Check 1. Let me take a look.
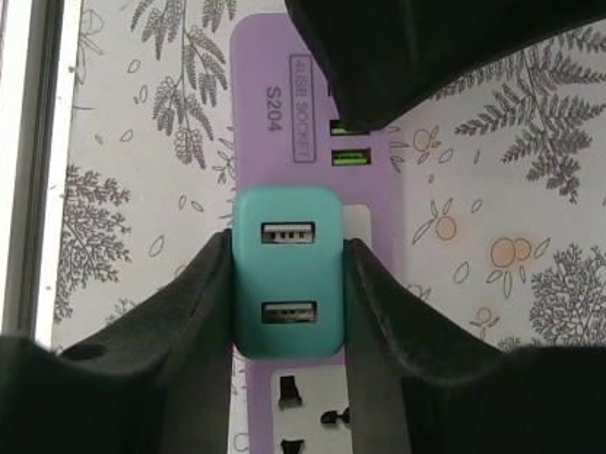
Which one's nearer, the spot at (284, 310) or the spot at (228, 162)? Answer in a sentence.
Out of the spot at (284, 310) and the spot at (228, 162), closest to the camera is the spot at (284, 310).
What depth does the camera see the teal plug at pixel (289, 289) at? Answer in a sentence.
The distance from the camera to the teal plug at pixel (289, 289) comes out to 131 millimeters.
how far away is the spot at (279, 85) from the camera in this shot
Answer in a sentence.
The spot at (279, 85) lies at roughly 173 millimeters from the camera.
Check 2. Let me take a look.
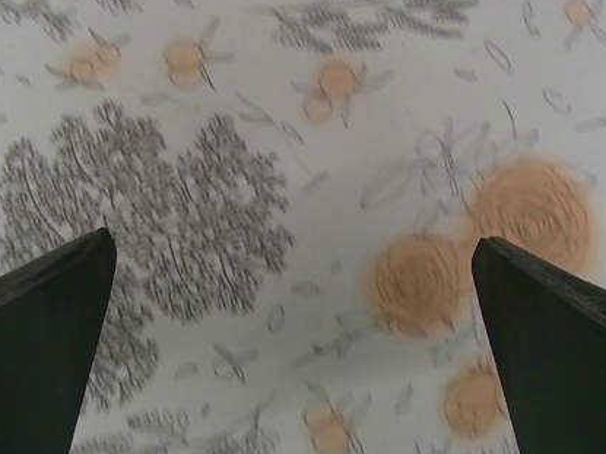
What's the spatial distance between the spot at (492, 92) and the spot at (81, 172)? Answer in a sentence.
As the crow flies, the spot at (492, 92) to the spot at (81, 172) is 131 millimeters.
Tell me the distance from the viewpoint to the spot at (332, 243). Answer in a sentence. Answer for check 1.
Measured from the camera, the spot at (332, 243) is 133 millimeters away.
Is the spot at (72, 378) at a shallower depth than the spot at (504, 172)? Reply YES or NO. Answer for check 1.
YES.
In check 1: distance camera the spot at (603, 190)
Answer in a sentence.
From where the picture was taken, the spot at (603, 190) is about 222 millimeters away.
